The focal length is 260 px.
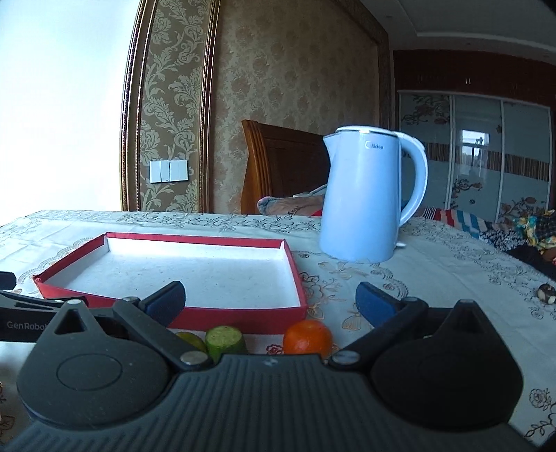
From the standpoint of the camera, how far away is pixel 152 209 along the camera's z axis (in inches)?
39.53

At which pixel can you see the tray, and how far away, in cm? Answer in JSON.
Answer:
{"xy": [243, 318], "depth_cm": 23.0}

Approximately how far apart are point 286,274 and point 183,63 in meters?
1.050

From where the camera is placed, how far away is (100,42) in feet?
2.268

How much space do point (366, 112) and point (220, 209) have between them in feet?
6.339

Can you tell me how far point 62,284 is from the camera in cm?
26.1

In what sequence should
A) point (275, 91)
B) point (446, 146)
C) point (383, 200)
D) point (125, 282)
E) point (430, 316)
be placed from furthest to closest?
point (446, 146)
point (275, 91)
point (383, 200)
point (125, 282)
point (430, 316)

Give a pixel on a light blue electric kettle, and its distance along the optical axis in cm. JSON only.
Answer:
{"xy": [365, 195], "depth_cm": 41.5}

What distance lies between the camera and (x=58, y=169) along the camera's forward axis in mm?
738

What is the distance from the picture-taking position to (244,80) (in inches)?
49.78

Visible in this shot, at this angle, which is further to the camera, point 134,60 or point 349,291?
point 134,60

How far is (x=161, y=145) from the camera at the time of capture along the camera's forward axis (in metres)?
0.978

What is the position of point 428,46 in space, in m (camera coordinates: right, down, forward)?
(2.221, -2.421, 2.509)

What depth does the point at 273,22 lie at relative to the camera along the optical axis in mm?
1290

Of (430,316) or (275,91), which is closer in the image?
(430,316)

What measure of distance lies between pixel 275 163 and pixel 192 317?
4.024 feet

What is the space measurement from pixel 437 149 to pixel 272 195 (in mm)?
2908

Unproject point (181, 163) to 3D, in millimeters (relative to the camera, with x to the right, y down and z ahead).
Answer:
(-383, -242, 1058)

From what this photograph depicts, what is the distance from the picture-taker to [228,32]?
1.106 metres
